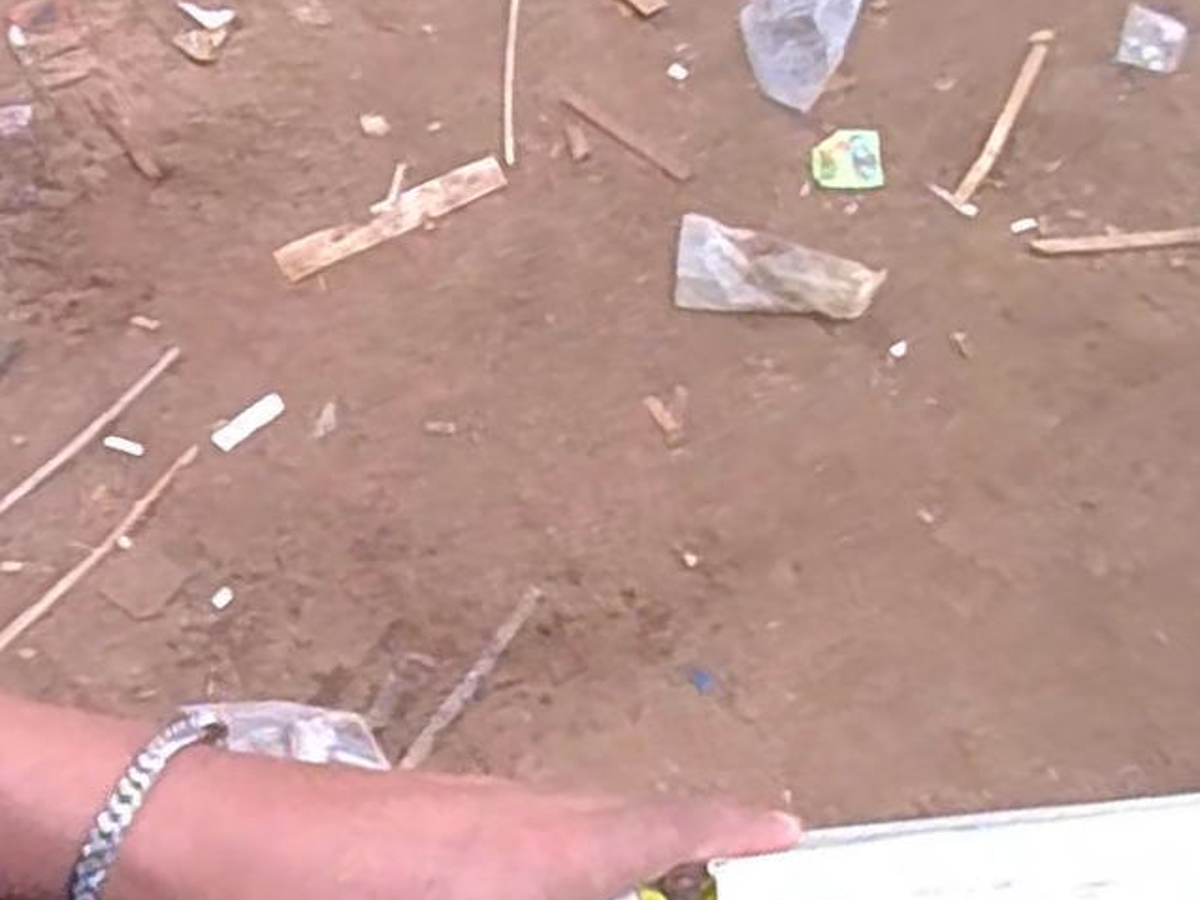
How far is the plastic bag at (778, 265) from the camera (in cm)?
143.6
